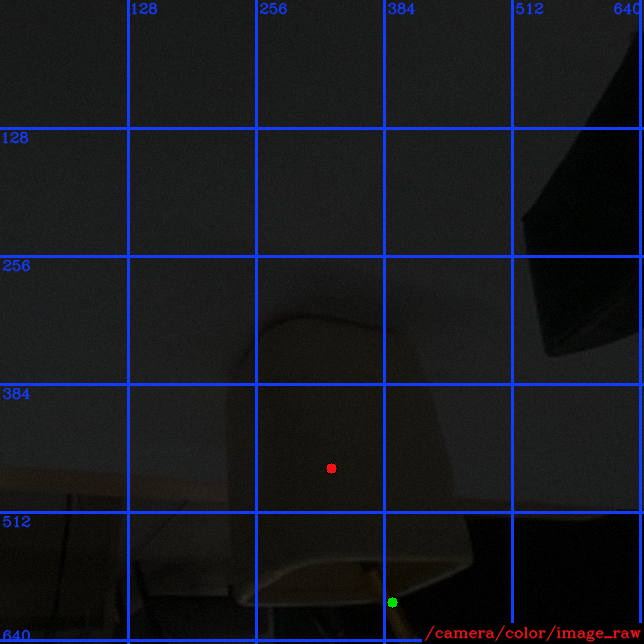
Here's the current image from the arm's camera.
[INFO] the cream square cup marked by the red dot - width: 0.097 m.
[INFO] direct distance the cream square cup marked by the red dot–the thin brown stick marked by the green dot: 0.093 m.
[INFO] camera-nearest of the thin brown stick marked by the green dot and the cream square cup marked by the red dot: The cream square cup.
